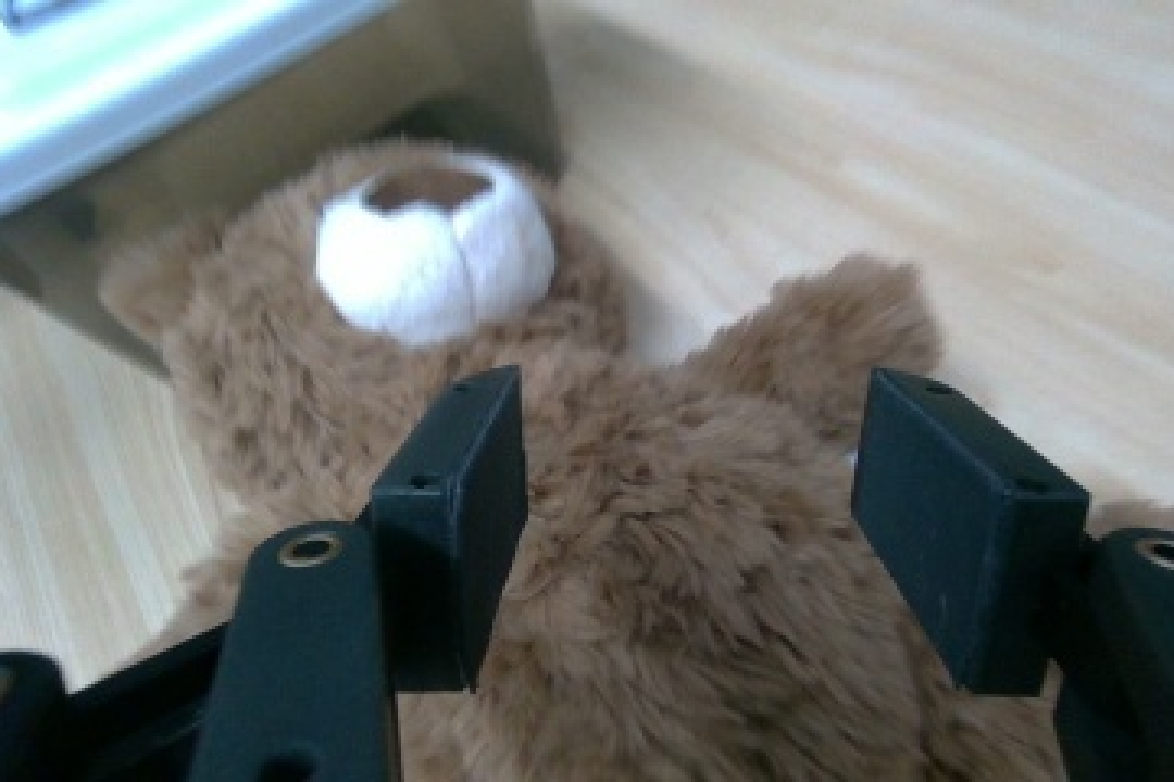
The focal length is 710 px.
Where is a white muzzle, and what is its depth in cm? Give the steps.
Position in the image: (438, 249)
Edge pixels: (319, 287), (542, 213)
Apparent size = √((542 - 319)² + (287 - 213)²) = 235 px
Physical size ≈ 6.7 cm
Distance from the camera = focal length · physical size / apparent size = 710 · 6.7 / 235 = 20.2 cm
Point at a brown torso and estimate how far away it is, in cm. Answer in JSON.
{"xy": [699, 555], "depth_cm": 16.2}
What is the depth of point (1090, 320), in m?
0.242
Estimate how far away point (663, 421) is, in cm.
18.3
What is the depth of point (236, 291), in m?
0.199
